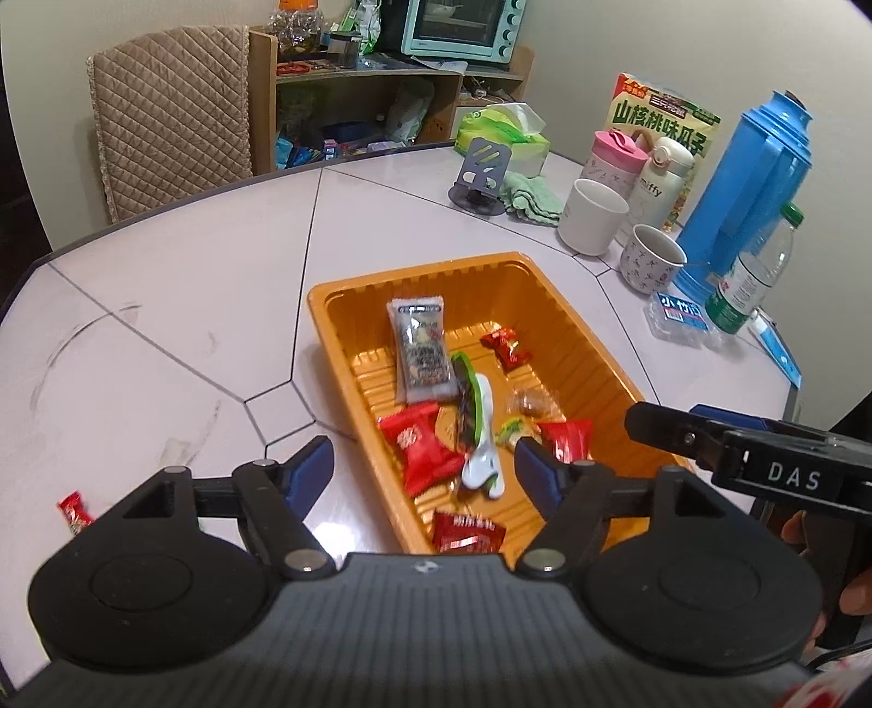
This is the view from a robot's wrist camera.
Q: If a curtain were drawn across the photo starting from the left edge, would the blue thermos jug be hidden before the centre is?
A: No.
Q: A list of the two items meant to run from left to right was accidentally written right to left. Which item heads that mistaken list, the grey packet @ (421, 347) or the blue thermos jug?
A: The blue thermos jug.
